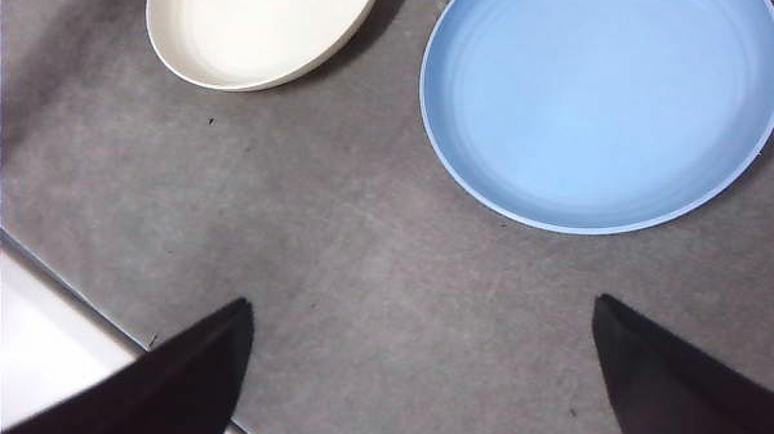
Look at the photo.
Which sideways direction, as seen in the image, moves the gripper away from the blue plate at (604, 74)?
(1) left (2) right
1
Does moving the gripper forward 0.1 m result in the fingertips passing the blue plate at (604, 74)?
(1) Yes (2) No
2
